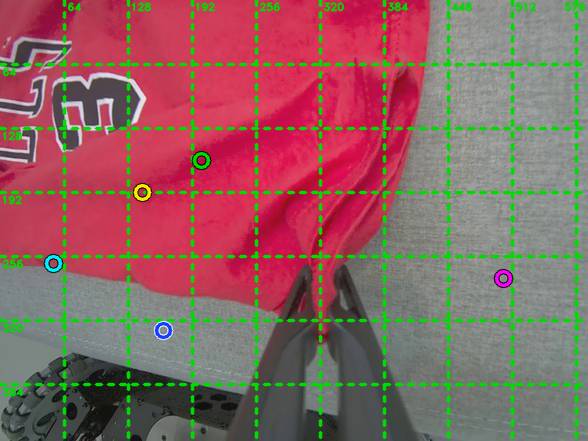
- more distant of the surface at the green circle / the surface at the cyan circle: the surface at the cyan circle
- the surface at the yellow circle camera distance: 5.8 in
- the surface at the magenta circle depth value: 4.1 in
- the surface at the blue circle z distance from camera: 6.2 in
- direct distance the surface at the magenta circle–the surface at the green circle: 5.2 in
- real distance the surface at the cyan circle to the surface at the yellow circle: 2.6 in
